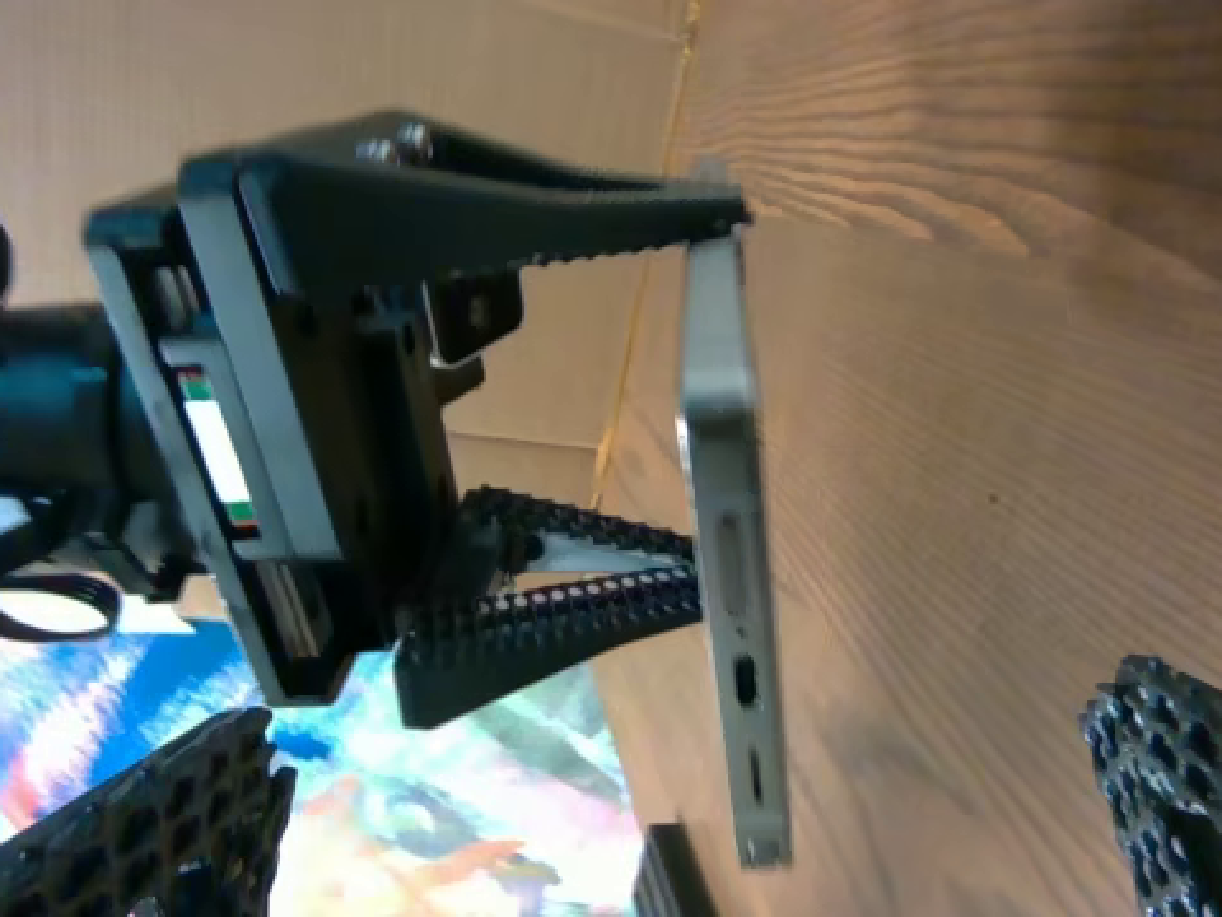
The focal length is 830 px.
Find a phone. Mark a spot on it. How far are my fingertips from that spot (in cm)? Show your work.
Where the fingertips would meet: at (649, 757), depth ≈ 9.5 cm
Phone: at (719, 436), depth ≈ 9.6 cm
Ahead = object depth - fingertip depth = 9.6 - 9.5 = 0.1 cm
Right of the fingertips ≈ 0.8 cm
Down from the fingertips ≈ -3.7 cm
Distance = sqrt(ahead^2 + right^2 + down^2) = sqrt(0.1^2 + 0.8^2 + (-3.7)^2) = 3.8 cm
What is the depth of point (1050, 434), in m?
0.27
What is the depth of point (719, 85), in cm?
62.8
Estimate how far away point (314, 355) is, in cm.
13.6
